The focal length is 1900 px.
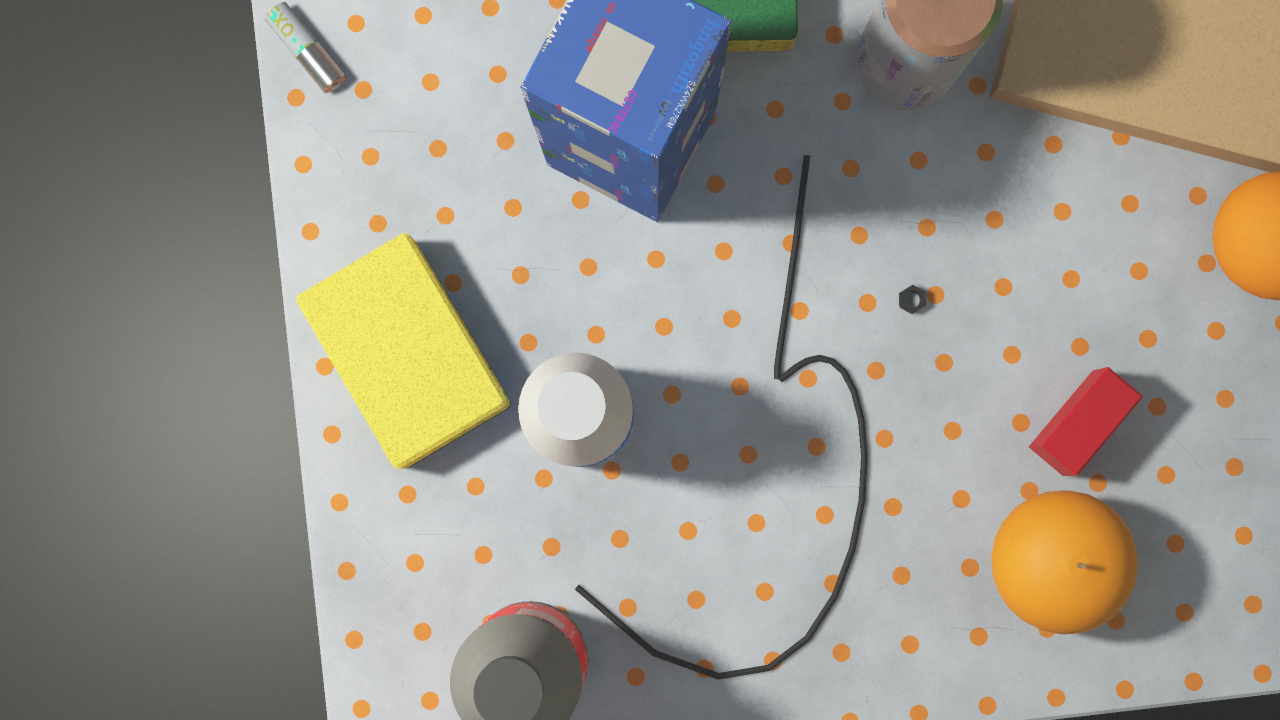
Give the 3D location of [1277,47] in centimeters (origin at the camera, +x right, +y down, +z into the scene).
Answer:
(32.2, -15.8, 95.9)

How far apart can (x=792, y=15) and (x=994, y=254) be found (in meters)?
0.161

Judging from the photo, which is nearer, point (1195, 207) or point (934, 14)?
point (934, 14)

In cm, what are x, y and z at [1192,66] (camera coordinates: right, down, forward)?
(27.9, -14.8, 95.9)

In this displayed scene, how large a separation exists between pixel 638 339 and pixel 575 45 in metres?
0.230

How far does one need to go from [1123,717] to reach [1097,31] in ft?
3.247

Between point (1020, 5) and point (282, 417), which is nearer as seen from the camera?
point (1020, 5)

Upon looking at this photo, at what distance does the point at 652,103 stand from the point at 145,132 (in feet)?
3.784

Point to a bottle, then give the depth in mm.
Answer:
[576,410], 832 mm

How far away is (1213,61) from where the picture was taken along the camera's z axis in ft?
3.145

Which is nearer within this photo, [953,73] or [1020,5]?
[953,73]

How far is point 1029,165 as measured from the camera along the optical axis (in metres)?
0.980

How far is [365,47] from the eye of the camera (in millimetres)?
987

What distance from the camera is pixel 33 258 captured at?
5.959ft

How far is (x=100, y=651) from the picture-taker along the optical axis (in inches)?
70.62

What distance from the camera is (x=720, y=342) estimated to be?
3.203 ft

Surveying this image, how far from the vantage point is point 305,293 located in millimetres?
947

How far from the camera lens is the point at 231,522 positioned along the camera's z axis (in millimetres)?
1800
